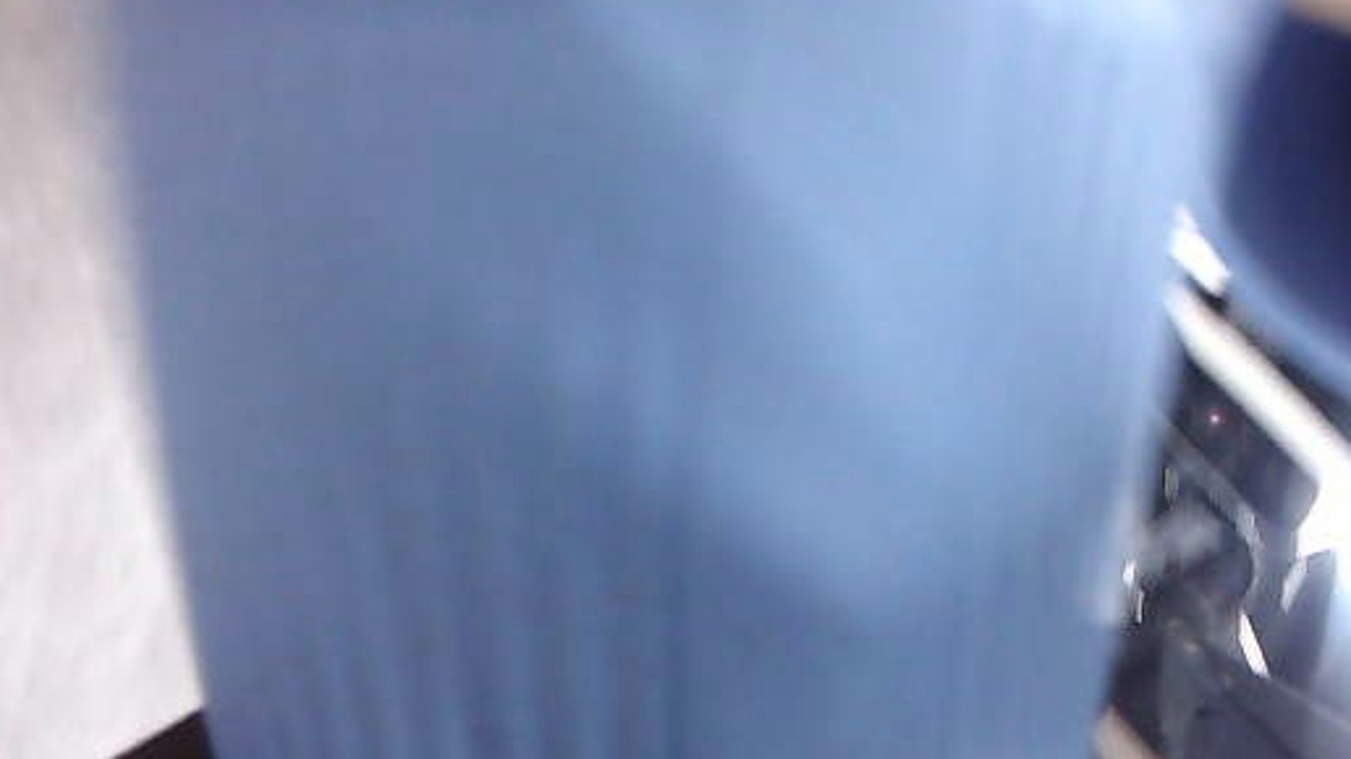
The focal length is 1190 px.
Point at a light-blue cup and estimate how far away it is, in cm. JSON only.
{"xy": [650, 215], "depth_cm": 6.7}
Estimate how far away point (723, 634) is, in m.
0.074
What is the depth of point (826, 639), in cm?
7.6
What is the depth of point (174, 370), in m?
0.074
